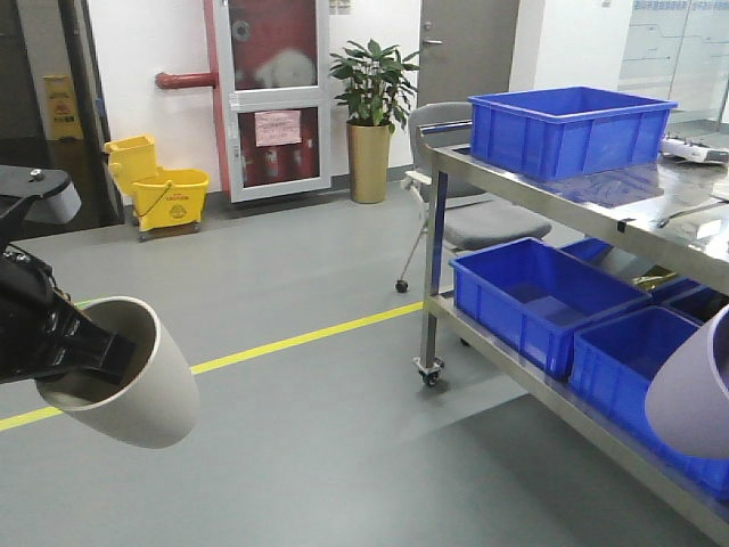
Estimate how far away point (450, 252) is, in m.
2.293
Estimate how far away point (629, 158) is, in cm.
157.0
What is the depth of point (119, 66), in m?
3.216
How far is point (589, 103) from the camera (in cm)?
180.7
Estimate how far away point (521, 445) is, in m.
1.834
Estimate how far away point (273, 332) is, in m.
2.336
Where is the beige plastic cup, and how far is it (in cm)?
(156, 402), 35.2 cm
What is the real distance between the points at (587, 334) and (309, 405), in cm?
100.0
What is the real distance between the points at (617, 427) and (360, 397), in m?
0.911
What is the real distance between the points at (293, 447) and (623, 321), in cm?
106.2
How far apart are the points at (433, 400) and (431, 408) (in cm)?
3.6
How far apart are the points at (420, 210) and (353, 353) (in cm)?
67.4
